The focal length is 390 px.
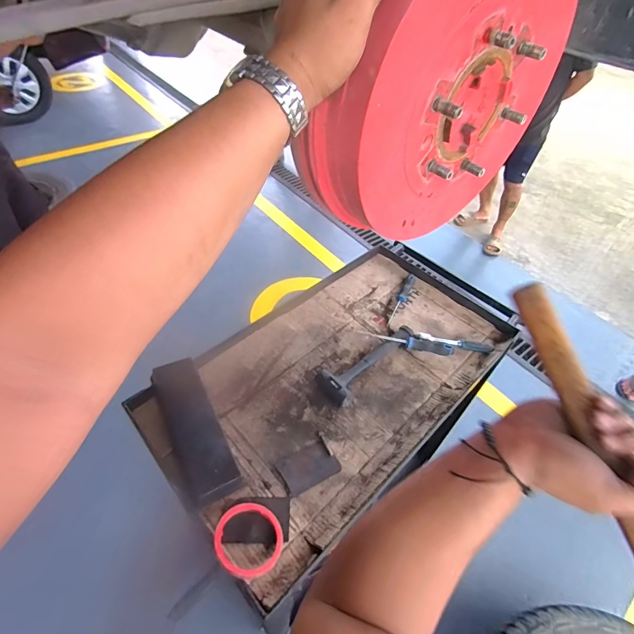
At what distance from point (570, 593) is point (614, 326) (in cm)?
147.5

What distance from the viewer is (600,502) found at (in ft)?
1.009

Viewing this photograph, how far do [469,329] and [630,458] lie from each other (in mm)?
709

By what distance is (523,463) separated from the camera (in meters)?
0.340

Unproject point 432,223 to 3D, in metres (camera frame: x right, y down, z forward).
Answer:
(0.151, -0.123, 0.499)

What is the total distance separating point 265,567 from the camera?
628 mm

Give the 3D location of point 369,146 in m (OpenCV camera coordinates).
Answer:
(0.046, -0.151, 0.333)

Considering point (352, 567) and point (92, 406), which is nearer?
point (92, 406)

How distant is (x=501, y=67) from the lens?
0.371 meters

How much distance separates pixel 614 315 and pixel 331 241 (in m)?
1.706

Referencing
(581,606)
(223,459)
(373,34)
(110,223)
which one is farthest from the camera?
(581,606)

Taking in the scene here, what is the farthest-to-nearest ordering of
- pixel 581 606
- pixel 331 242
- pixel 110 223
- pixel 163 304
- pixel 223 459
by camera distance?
pixel 331 242
pixel 581 606
pixel 223 459
pixel 163 304
pixel 110 223

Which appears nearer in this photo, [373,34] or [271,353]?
[373,34]

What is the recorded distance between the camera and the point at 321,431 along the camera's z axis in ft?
2.638

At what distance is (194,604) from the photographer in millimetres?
1077

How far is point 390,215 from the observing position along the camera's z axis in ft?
1.405

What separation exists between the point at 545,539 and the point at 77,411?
56.32 inches

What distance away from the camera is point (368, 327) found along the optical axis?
3.256 feet

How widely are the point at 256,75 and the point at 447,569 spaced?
1.408ft

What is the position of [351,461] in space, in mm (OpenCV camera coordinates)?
(68, 280, 765)

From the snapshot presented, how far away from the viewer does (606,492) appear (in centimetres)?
30.5

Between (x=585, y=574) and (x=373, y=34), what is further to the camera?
(x=585, y=574)

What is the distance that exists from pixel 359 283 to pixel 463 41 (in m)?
0.779
